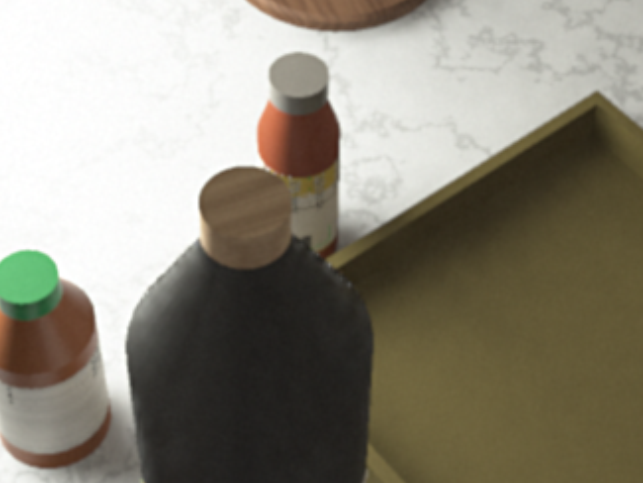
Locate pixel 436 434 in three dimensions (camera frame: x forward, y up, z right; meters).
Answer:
(0.853, -0.095, 0.057)

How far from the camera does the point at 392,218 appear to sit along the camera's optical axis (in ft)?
2.962

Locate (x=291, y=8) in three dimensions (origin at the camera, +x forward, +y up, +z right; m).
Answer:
(1.018, 0.139, -0.018)

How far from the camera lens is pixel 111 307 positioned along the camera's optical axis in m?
0.901

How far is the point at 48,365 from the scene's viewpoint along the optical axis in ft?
2.550

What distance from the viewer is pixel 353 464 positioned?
632 mm

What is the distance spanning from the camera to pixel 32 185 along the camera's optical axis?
951mm

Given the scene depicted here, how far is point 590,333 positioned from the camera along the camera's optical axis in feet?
2.920

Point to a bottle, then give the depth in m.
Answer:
(254, 454), 0.585 m

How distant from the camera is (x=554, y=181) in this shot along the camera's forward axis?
95.2cm

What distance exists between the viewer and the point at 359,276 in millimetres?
904
